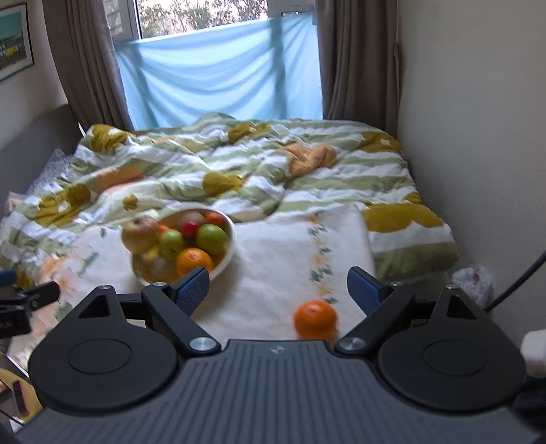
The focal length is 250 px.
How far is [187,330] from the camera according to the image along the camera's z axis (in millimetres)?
62

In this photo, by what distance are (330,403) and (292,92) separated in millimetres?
1602

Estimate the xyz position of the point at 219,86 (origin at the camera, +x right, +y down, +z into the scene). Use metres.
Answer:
(-0.347, -0.760, 1.416)

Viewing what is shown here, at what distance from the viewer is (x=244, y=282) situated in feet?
1.266

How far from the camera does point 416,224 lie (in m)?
0.546

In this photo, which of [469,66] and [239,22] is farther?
[239,22]

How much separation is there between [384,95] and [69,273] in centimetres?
153.9

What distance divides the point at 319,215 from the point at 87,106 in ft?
5.510

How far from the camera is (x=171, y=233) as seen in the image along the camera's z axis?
0.401 metres

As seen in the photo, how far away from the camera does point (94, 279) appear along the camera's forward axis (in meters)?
0.393

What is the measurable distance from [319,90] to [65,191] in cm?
151.2

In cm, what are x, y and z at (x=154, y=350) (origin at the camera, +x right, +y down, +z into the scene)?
(-3.0, 3.4, 5.0)

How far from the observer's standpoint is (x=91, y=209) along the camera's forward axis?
34.77 inches

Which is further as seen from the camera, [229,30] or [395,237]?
[229,30]

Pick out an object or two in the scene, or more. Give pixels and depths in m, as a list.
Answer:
- loose orange [315, 320]: 0.287 m
- bowl [230, 246]: 0.407 m
- crumpled plastic bag [474, 278]: 0.575 m

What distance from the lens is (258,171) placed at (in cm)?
85.2

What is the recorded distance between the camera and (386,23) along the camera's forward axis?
3.119 ft

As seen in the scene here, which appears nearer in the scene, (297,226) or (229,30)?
(297,226)
